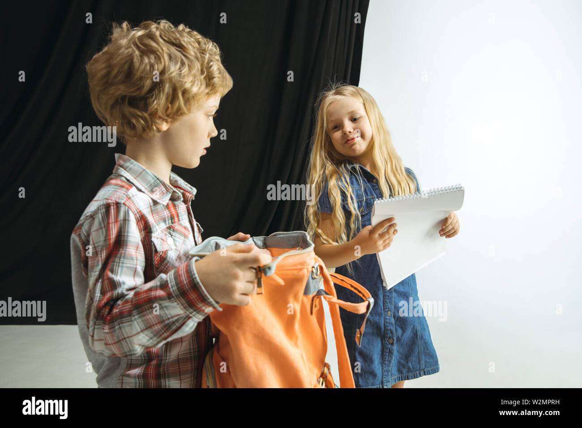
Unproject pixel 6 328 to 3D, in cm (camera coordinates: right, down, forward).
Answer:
(-147, 59, 226)

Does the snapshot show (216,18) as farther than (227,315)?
Yes

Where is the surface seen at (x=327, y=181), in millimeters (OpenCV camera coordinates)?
(102, -89, 1201)

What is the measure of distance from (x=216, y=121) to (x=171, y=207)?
197cm

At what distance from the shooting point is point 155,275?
0.65 meters

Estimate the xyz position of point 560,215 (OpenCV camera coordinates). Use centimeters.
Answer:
(170, 1, 275)

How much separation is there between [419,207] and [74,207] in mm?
2284

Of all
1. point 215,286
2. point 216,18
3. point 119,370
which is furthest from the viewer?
point 216,18

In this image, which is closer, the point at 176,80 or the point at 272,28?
the point at 176,80

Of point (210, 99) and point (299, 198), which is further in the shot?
point (299, 198)

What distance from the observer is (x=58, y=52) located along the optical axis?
99.3 inches

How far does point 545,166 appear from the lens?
274 cm

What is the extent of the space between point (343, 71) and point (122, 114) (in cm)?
215

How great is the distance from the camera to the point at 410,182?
1.31m

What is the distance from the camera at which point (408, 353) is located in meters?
1.14

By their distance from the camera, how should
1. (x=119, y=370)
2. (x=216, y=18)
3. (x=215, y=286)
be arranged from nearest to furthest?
(x=215, y=286)
(x=119, y=370)
(x=216, y=18)

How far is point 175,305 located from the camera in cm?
54

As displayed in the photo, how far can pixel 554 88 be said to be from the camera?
274 cm

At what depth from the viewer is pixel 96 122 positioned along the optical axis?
2617mm

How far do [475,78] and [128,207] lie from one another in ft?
8.72

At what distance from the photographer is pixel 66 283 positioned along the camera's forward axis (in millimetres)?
2600

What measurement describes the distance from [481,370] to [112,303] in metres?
1.75

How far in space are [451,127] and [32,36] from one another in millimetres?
2552
